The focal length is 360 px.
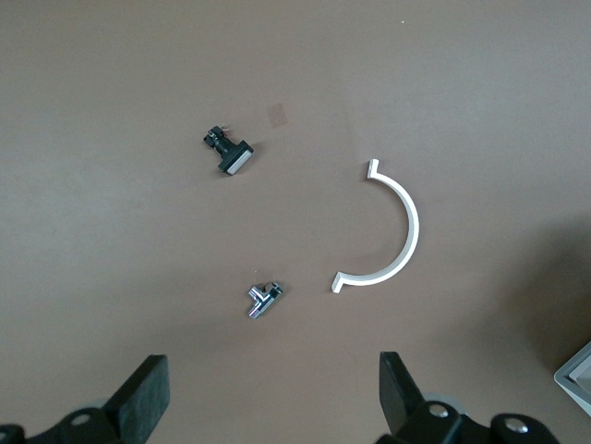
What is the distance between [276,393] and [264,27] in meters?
0.528

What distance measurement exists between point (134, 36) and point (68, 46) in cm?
9.1

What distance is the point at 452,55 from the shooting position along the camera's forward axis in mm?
494

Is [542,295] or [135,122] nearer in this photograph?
[135,122]

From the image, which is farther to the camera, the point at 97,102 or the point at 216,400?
the point at 216,400

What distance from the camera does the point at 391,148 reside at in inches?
19.90

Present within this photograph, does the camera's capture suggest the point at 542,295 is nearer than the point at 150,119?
No

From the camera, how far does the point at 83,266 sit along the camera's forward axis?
0.517 meters

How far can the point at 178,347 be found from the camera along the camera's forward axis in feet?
1.740

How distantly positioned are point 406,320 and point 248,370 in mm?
248

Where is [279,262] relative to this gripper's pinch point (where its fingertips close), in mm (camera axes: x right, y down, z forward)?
(-17, -10, 355)

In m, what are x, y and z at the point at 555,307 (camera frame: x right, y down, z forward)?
(0.386, 0.122, 0.532)

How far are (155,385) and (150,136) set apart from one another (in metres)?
0.434

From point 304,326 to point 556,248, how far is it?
0.389 m

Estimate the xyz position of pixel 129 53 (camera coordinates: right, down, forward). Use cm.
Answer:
(-23.2, -23.7, 48.8)

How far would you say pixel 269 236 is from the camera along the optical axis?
1.692ft

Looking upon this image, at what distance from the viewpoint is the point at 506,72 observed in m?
0.497

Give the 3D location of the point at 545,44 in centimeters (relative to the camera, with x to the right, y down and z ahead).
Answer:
(34.4, -25.2, 49.4)

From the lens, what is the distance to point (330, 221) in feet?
1.689

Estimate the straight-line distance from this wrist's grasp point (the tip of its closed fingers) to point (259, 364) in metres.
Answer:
0.401

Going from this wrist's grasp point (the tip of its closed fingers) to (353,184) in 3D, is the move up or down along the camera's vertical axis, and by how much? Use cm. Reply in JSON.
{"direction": "up", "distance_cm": 12.1}

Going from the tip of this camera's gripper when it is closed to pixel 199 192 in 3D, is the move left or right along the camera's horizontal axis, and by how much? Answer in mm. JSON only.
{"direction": "left", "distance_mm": 129}

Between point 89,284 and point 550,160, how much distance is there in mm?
693

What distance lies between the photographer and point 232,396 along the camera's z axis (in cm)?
53.9

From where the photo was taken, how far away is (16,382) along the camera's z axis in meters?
0.531
